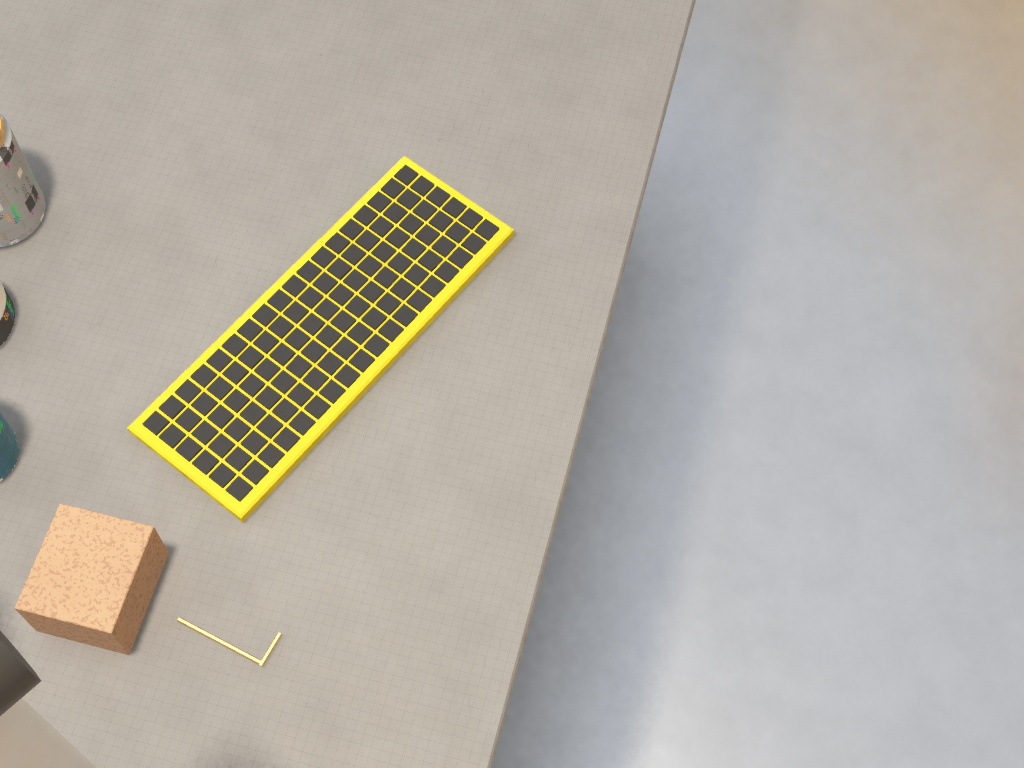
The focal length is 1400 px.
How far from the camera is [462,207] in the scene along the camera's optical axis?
1273mm

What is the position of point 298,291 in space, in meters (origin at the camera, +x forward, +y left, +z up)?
(1.231, 0.187, 0.081)

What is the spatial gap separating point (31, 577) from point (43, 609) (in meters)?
0.028

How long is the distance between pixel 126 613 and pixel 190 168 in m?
0.446

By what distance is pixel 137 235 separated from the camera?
1.275 meters

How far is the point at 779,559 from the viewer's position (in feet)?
5.882

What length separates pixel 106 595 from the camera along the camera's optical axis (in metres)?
1.059

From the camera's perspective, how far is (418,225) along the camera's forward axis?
4.147ft

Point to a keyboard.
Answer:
[320,337]

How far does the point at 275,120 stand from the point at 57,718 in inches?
22.94

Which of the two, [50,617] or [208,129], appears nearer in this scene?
[50,617]

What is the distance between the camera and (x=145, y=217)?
128.4 centimetres

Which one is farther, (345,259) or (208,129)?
(208,129)

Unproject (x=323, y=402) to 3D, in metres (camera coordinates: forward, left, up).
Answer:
(1.182, 0.159, -0.016)

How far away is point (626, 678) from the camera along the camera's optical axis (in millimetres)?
1720

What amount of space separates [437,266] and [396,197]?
8.3 centimetres

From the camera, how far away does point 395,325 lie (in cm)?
121.7

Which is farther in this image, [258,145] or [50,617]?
[258,145]
